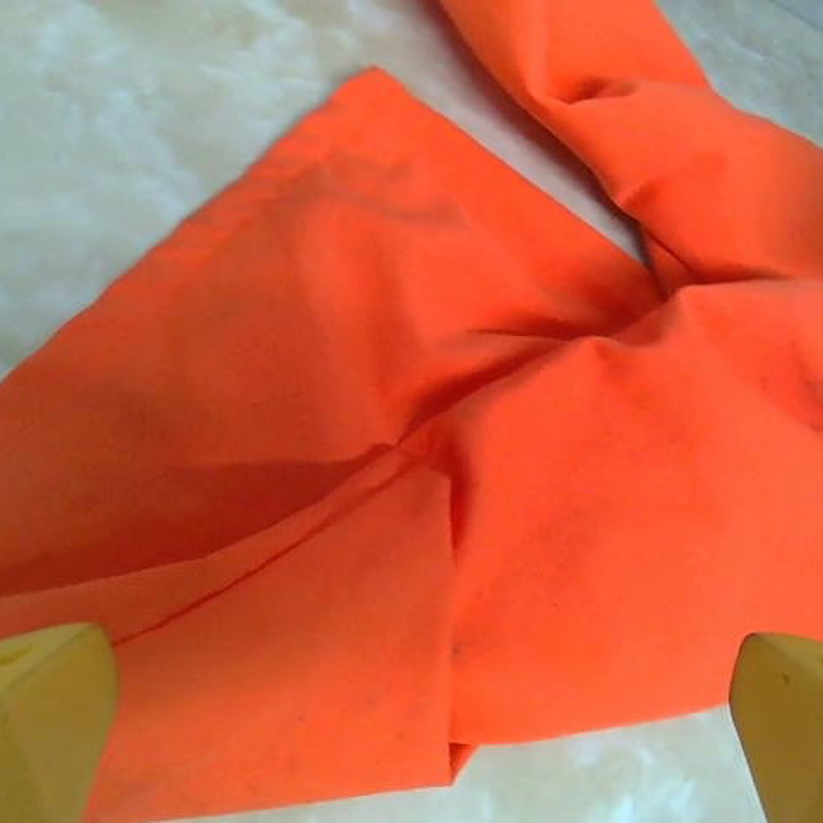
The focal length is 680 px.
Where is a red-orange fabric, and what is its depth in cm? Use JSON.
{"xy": [405, 479], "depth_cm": 22.0}
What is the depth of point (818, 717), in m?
0.076
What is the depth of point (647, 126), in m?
0.285
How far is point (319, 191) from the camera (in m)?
0.260
